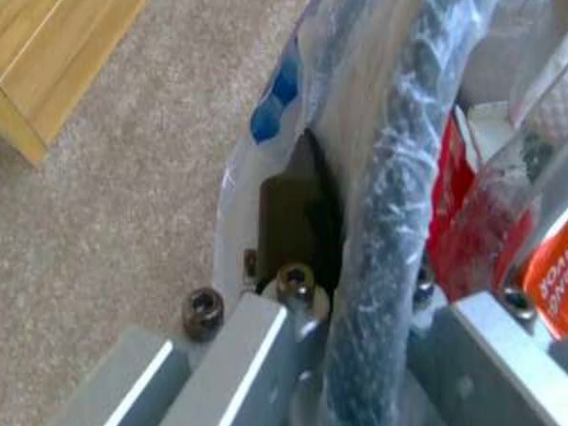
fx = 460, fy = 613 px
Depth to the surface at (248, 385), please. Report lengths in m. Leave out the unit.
0.079
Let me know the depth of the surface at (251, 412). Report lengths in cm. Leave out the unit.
8.1
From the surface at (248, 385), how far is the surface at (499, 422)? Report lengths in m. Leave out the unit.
0.043
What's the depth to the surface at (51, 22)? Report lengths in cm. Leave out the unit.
34.5
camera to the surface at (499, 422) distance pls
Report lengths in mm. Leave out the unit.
81
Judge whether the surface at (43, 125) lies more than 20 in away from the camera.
No
